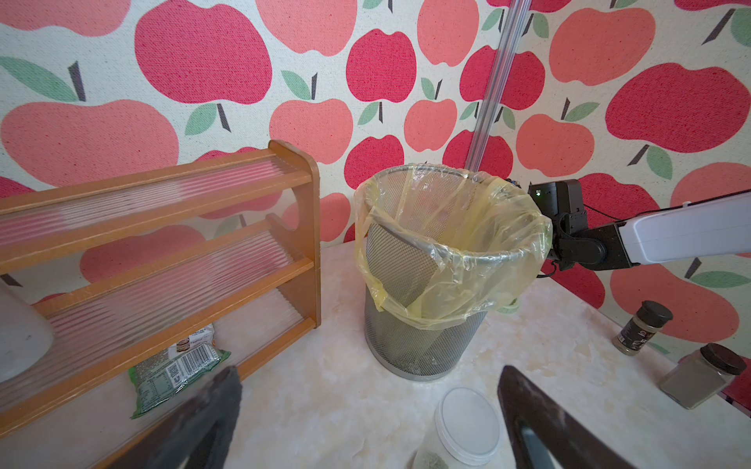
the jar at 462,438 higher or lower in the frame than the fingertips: Lower.
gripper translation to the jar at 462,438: Right by 3.0 inches, down by 6.2 inches, forward by 2.3 inches.
